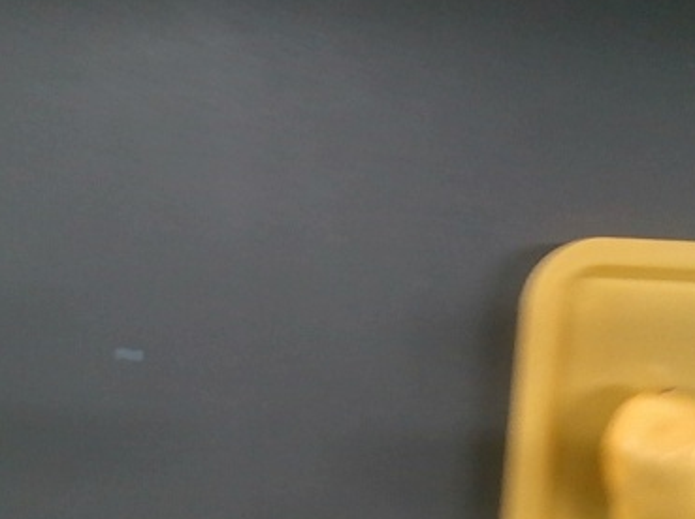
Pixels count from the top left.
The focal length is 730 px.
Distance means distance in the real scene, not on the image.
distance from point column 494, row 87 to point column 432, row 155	1.9 inches
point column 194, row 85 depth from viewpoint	16.3 inches
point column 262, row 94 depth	16.1 inches
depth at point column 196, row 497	17.1 inches
